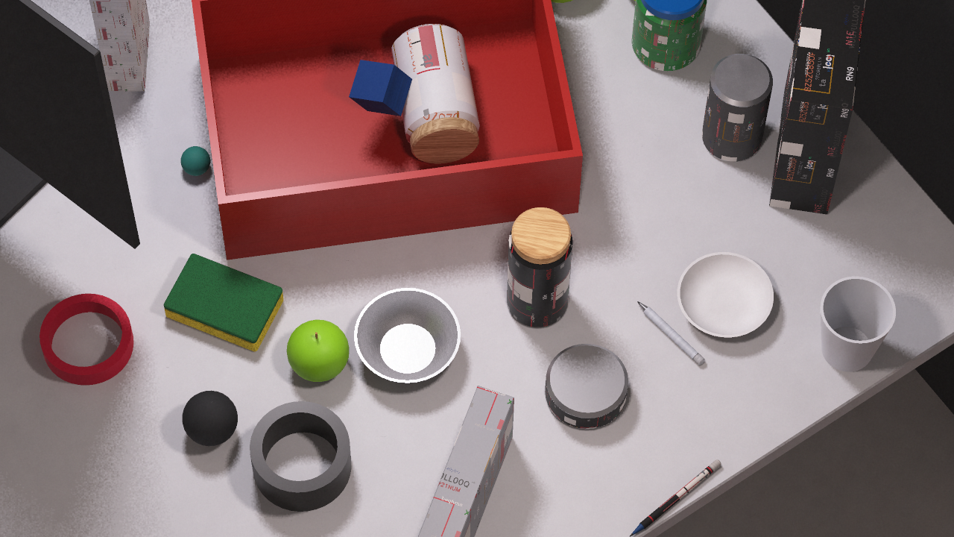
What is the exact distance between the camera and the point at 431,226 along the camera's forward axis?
115.64 inches

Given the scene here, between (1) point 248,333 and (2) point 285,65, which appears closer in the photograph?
(1) point 248,333

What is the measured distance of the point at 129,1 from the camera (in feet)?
9.46

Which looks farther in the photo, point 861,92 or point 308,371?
point 861,92

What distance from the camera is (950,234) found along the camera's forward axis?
116.24 inches

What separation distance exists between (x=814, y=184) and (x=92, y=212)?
0.76 m

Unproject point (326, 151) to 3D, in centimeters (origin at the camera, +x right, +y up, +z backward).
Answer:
(-16.3, 12.7, -299.2)

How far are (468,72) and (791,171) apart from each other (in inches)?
14.43

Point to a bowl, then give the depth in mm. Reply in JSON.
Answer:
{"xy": [407, 335], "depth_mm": 2885}

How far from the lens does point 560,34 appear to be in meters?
3.07

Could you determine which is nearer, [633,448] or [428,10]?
[633,448]

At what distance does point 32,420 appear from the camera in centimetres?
284.1

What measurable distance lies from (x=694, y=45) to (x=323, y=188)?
46.6cm

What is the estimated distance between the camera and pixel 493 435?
2729mm

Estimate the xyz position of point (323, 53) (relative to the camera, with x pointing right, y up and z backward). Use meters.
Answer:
(-0.170, 0.238, -3.052)

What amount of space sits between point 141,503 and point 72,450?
0.10 metres

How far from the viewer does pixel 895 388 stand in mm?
3584

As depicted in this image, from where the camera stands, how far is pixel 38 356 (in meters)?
2.88
